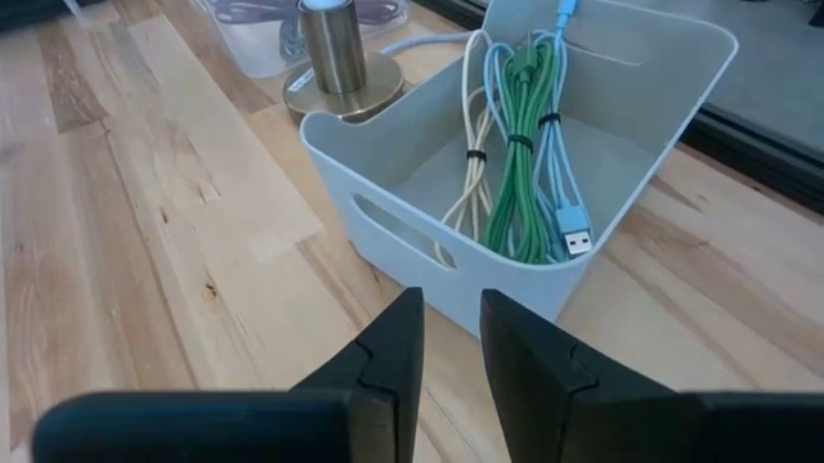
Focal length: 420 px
How long is a straight line from the fingertips to the white bin at pixel column 645, row 72? -> 8.7 inches
